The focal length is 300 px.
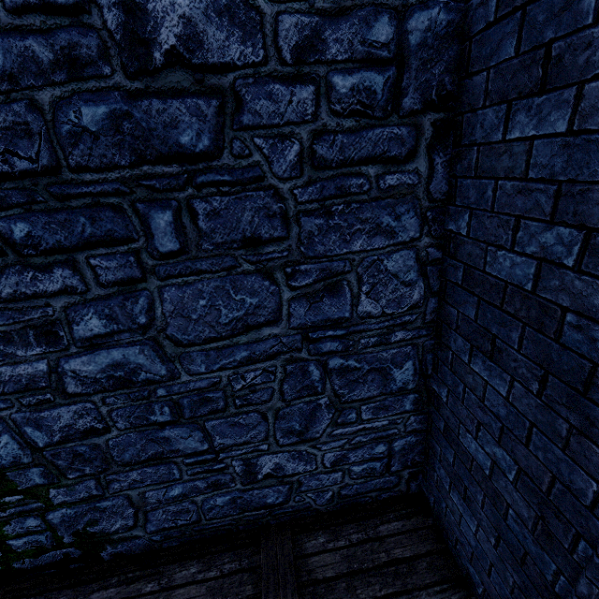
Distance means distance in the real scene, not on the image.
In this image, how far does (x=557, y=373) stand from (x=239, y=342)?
2.01 meters

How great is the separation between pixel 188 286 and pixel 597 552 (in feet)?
8.84

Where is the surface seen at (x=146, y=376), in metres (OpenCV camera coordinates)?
(-1.24, 0.62, 2.42)

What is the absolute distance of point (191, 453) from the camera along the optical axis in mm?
2811

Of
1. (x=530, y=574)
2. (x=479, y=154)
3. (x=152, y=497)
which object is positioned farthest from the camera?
(x=152, y=497)

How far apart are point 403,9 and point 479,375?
235 cm

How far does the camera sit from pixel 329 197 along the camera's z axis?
2068 millimetres

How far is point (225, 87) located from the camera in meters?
1.75

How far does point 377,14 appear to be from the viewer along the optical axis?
1.71m

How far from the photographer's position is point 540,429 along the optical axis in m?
1.69

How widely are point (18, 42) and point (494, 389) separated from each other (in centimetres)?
341

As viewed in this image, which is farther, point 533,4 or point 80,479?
point 80,479

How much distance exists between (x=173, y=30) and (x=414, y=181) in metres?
1.68

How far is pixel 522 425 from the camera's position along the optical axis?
1.82m

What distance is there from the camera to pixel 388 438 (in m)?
3.11

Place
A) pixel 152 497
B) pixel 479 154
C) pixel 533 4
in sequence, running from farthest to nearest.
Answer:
pixel 152 497 → pixel 479 154 → pixel 533 4

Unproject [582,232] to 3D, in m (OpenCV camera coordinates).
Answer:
(1.23, -0.29, 1.30)

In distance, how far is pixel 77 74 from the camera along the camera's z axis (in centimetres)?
163

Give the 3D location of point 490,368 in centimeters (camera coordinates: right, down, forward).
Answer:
(129, 46, 201)

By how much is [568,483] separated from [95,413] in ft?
10.6

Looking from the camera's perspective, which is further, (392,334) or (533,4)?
(392,334)

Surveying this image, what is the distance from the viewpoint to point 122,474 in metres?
2.79

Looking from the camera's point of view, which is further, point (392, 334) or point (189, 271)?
point (392, 334)
